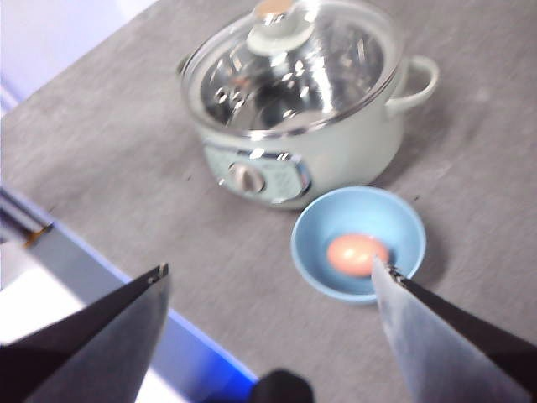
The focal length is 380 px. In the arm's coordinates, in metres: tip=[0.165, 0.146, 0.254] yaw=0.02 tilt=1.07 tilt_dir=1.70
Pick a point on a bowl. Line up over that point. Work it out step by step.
Bowl: pixel (367, 210)
Spot straight below the gripper: below the picture
Gap right in the picture: about 0.059 m
Gap up in the picture: about 0.180 m
Picture right, in the arm's axes = (cos(yaw), sin(yaw)) = (cos(0.02), sin(0.02)) = (1.000, 0.020)
Picture up, in the arm's axes = (-sin(yaw), cos(yaw)) = (-0.020, 1.000)
Move = gap right * picture right + gap up * picture up = 0.059 * (1.000, 0.020) + 0.180 * (-0.020, 1.000) = (0.055, 0.181) m
Target = tip + move = (0.165, 0.146) + (0.055, 0.181) = (0.220, 0.327) m
Distance to move = sqrt(0.055^2 + 0.181^2) = 0.189 m
Lined up already (within 0.02 m)? 0.189 >= 0.02, so no
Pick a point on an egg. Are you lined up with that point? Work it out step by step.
Egg: pixel (351, 252)
Spot straight below the gripper: below the picture
Gap right in the picture: about 0.036 m
Gap up in the picture: about 0.130 m
Picture right, in the arm's axes = (cos(yaw), sin(yaw)) = (cos(0.02), sin(0.02)) = (1.000, 0.020)
Picture up, in the arm's axes = (-sin(yaw), cos(yaw)) = (-0.020, 1.000)
Move = gap right * picture right + gap up * picture up = 0.036 * (1.000, 0.020) + 0.130 * (-0.020, 1.000) = (0.033, 0.131) m
Target = tip + move = (0.165, 0.146) + (0.033, 0.131) = (0.198, 0.277) m
Distance to move = sqrt(0.033^2 + 0.131^2) = 0.135 m
Lined up (within 0.02 m)? 0.135 >= 0.02, so no
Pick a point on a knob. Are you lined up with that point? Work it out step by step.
Knob: pixel (247, 178)
Spot straight below the gripper: below the picture
Gap right in the picture: about -0.058 m
Gap up in the picture: about 0.192 m
Picture right, in the arm's axes = (cos(yaw), sin(yaw)) = (cos(0.02), sin(0.02)) = (1.000, 0.020)
Picture up, in the arm's axes = (-sin(yaw), cos(yaw)) = (-0.020, 1.000)
Move = gap right * picture right + gap up * picture up = -0.058 * (1.000, 0.020) + 0.192 * (-0.020, 1.000) = (-0.062, 0.191) m
Target = tip + move = (0.165, 0.146) + (-0.062, 0.191) = (0.103, 0.337) m
Distance to move = sqrt((-0.062)^2 + 0.191^2) = 0.201 m
Lined up (within 0.02 m)? 0.201 >= 0.02, so no
